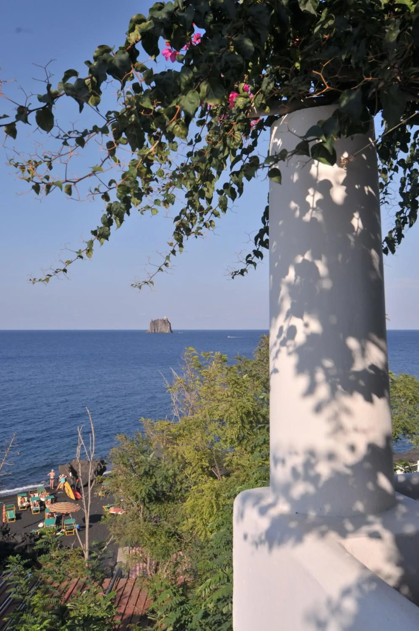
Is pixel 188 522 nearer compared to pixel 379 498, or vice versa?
pixel 379 498

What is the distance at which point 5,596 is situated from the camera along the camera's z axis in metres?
10.3

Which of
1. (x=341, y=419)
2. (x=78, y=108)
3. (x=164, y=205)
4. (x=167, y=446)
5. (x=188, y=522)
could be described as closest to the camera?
(x=78, y=108)

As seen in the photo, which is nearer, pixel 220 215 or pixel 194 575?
pixel 220 215

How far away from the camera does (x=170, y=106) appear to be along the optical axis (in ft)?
3.65

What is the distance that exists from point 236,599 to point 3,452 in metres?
23.4

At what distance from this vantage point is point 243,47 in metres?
1.02

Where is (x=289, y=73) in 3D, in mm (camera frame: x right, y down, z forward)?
(238, -717, 1393)

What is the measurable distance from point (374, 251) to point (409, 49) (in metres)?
0.52

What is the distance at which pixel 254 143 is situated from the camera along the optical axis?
1926 mm

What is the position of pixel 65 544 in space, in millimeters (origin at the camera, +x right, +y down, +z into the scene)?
(-5270, 8405, 17234)

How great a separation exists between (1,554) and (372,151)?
17.0 metres

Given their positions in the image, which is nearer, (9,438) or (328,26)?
(328,26)

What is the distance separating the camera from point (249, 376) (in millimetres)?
12570

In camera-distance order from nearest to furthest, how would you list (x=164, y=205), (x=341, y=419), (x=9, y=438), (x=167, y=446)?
(x=341, y=419) < (x=164, y=205) < (x=167, y=446) < (x=9, y=438)

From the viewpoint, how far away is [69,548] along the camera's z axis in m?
14.9

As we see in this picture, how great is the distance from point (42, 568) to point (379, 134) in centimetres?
1403

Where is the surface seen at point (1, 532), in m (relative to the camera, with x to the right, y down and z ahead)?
(-7.21, 7.54, 16.28)

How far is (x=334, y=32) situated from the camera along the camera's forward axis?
1176 millimetres

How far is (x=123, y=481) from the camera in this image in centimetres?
1191

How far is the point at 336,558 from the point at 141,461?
11603 mm

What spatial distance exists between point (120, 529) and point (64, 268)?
11815mm

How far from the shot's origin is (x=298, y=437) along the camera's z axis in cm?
135
